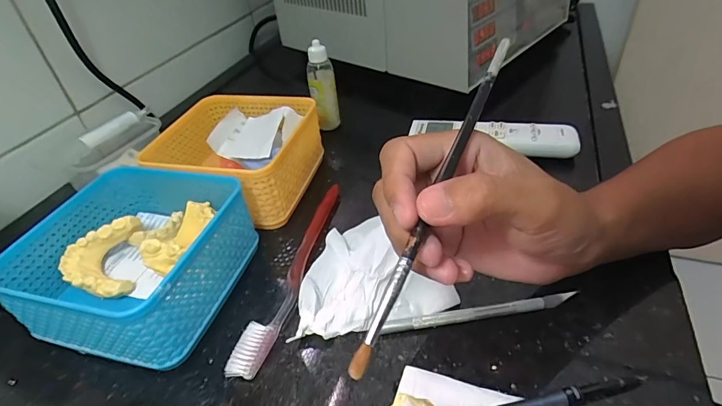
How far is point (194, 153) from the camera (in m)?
0.364
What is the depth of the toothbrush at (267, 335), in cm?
31.5
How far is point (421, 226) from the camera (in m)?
0.186
